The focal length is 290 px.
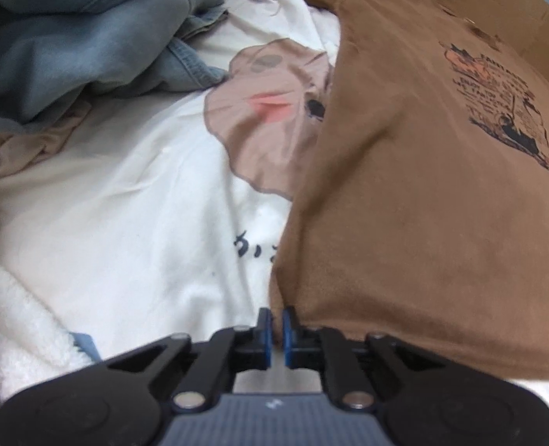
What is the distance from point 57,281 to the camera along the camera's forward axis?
13.7cm

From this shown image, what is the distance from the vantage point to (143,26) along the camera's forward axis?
0.15 metres

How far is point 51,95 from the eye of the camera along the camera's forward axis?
12.8 centimetres

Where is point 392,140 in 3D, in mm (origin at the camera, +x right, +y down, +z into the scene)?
(95, -68, 211)

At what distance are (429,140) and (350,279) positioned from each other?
15.4cm

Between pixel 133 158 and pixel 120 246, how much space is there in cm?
6.6

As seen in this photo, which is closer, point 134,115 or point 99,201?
point 99,201

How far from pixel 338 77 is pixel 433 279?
0.18 metres

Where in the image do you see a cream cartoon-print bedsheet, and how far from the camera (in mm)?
(121, 226), 157 mm

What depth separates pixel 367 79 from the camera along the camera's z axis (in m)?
0.24

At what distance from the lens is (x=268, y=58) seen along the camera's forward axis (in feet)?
0.81

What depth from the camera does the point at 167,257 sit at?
0.487 feet

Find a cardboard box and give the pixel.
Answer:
(529,24)

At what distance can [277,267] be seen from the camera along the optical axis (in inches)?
5.97

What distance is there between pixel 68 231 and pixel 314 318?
0.17m

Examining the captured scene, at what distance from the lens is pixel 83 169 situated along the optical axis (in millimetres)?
174

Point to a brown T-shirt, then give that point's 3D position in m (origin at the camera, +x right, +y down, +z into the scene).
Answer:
[412, 206], at (0.099, -0.013, 0.188)

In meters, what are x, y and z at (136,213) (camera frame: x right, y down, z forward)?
(-0.084, -0.007, 0.161)

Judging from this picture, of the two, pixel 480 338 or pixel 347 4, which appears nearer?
pixel 480 338

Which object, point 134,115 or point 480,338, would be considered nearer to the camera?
point 480,338
